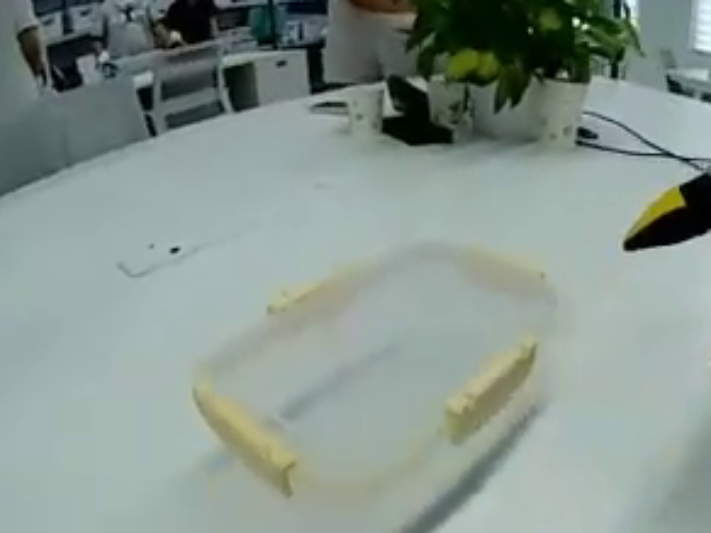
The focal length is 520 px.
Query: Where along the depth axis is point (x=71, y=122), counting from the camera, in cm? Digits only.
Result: 92.6
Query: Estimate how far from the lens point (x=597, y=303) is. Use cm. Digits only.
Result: 37.0
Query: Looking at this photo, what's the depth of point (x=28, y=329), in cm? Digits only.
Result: 39.2
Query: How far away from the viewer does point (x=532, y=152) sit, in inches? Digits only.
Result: 29.0
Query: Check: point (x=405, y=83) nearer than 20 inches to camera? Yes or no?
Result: No
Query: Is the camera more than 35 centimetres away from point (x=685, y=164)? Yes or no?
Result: Yes
